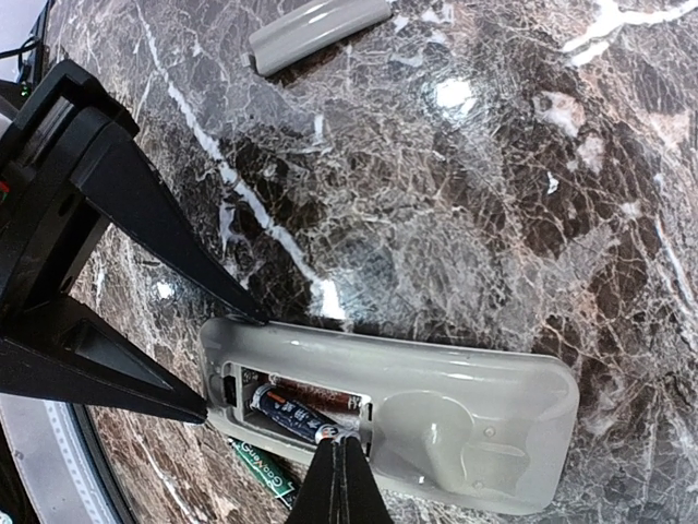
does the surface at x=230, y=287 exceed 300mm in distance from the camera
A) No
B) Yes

A) No

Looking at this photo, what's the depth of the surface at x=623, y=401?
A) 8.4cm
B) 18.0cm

A) 8.4cm

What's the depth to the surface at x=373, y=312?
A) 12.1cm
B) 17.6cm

A) 12.1cm

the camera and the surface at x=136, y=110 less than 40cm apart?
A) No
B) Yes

B) Yes

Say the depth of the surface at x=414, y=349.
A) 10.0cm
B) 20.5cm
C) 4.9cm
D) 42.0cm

A) 10.0cm

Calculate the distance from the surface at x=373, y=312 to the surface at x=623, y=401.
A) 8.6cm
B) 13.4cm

A) 8.6cm

